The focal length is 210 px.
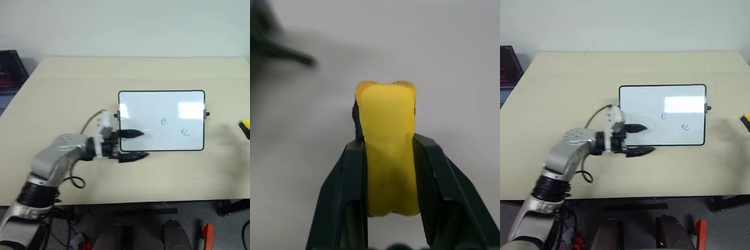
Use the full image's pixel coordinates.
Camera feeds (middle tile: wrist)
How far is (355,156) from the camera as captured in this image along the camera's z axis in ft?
0.247

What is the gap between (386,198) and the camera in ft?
0.291

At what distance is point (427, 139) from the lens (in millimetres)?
89

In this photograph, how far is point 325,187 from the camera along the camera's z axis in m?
0.066

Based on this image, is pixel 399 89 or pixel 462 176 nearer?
pixel 462 176

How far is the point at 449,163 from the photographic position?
7.2 cm

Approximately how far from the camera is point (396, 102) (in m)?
0.094

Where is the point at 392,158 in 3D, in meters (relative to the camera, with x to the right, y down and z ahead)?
(0.008, 0.015, 0.091)

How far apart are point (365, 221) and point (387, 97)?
5.3 cm

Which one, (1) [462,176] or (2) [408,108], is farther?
(2) [408,108]

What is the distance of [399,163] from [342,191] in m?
0.035

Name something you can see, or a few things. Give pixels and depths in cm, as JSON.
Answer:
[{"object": "eraser", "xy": [388, 141], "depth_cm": 9.2}]

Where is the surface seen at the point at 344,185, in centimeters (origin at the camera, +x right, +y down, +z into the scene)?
(-1.0, 1.9, 6.4)

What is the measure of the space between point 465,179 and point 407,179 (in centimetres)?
2.8

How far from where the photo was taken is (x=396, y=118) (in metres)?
0.094

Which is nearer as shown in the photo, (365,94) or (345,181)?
(345,181)

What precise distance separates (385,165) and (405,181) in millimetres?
11

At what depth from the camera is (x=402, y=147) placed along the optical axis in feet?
0.301
